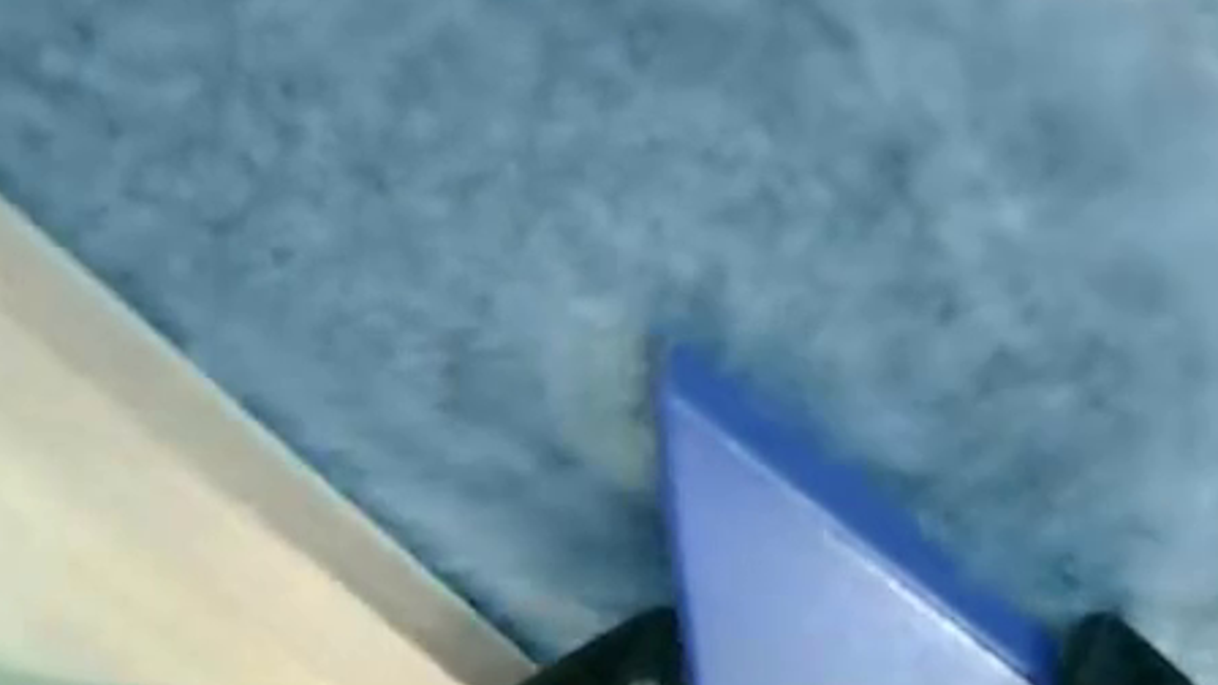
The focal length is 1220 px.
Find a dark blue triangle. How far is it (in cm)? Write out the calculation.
Position in the image: (855, 667)
Opposite edges: (687, 629), (992, 595)
Apparent size = √((992 - 687)² + (629 - 595)²) = 307 px
Real size ≈ 2.8 cm
Distance = focal length × real size / apparent size = 1220 × 2.8 / 307 = 11.1 cm
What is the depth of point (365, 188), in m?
0.097
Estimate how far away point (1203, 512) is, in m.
0.108
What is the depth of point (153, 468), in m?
0.103
